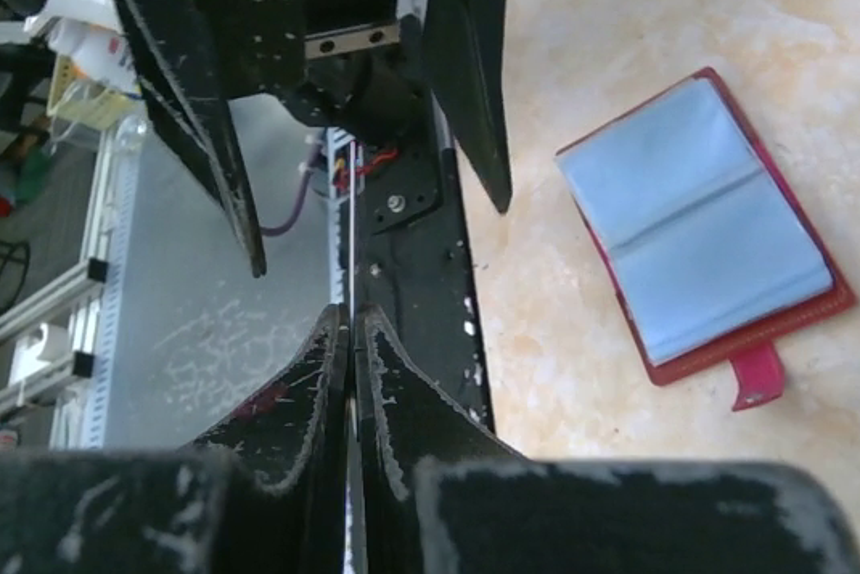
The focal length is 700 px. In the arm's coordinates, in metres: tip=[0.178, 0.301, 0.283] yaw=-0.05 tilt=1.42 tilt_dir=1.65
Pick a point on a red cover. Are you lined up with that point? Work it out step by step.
Red cover: pixel (730, 346)
Where the gripper would land if lowered straight down: (730, 473)
Gap right in the image ≈ 0.016 m
Gap up in the image ≈ 0.058 m
Image right, in the arm's axes = (cos(yaw), sin(yaw)) = (cos(-0.05), sin(-0.05)) = (0.999, -0.050)
Image up, in the arm's axes = (-sin(yaw), cos(yaw)) = (0.050, 0.999)
Move = gap right * image right + gap up * image up = 0.016 * (0.999, -0.050) + 0.058 * (0.050, 0.999) = (0.019, 0.057) m
New position = tip + move = (0.178, 0.301) + (0.019, 0.057) = (0.197, 0.358) m
Length of the move = sqrt(0.019^2 + 0.057^2) = 0.060 m
Lined up (within 0.02 m)? 0.060 >= 0.02, so no
